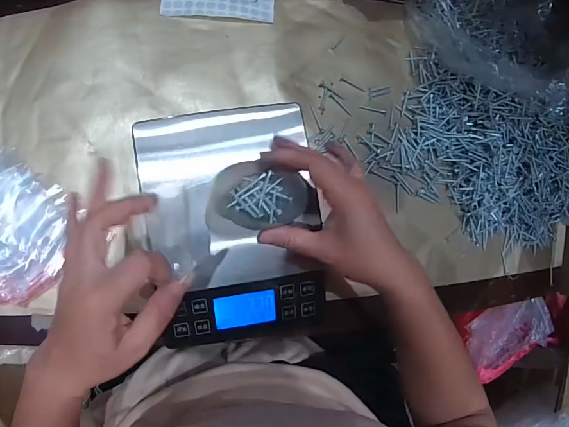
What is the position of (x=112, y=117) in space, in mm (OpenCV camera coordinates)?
(-170, -100, 366)

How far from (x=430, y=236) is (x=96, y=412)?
44.5cm

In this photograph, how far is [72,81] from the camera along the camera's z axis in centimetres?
35.5

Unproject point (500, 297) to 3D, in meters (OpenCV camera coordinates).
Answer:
(0.312, 0.107, 0.487)

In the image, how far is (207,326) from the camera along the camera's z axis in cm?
36.4

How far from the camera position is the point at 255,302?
37.6cm

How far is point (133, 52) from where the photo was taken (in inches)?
14.68

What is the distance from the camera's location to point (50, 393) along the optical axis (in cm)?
21.2

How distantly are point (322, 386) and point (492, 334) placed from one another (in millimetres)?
517

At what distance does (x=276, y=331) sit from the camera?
1.289 feet

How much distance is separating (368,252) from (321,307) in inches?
4.88

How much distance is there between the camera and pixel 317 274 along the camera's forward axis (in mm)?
388

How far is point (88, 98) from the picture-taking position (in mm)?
359

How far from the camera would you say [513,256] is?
485 mm

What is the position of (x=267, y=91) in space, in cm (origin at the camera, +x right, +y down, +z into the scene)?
(-1.4, -12.8, 40.6)
